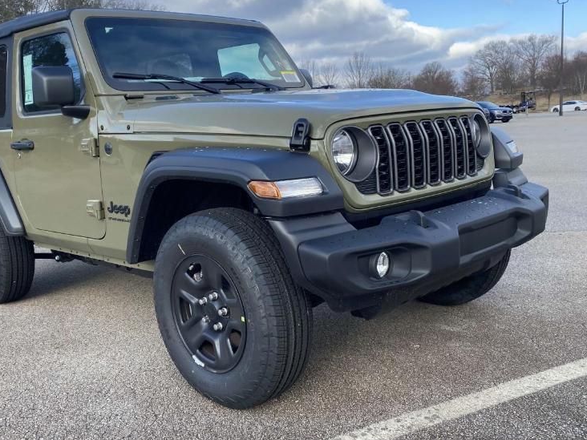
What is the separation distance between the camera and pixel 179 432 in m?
2.64

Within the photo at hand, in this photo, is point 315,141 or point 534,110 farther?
point 534,110

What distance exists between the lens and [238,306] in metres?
2.68

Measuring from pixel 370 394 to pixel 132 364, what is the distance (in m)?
1.37

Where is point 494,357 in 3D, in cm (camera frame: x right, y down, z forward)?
(109, 74, 332)

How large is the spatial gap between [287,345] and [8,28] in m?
3.09

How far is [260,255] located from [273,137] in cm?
53

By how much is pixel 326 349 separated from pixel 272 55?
2.16 metres

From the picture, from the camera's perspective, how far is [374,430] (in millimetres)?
2594

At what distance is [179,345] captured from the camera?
2.99 meters

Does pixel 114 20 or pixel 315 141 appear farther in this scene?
pixel 114 20

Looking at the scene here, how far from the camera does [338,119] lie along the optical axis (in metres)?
2.60

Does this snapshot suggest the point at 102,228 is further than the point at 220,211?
Yes

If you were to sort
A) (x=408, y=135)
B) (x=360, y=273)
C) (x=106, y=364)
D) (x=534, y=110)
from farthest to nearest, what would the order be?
(x=534, y=110)
(x=106, y=364)
(x=408, y=135)
(x=360, y=273)

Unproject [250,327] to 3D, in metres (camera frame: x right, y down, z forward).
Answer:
(-0.19, 0.46, 2.58)

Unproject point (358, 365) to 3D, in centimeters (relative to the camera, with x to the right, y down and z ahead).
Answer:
(35, 78, 327)

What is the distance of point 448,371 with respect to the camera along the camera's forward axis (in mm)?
3156

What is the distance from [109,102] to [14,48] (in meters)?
1.24

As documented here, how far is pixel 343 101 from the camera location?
2897 mm

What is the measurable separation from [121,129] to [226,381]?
1.46 meters

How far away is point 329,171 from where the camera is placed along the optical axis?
2.56 m

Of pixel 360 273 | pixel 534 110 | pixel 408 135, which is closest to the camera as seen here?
pixel 360 273

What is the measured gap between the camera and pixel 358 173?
266 centimetres
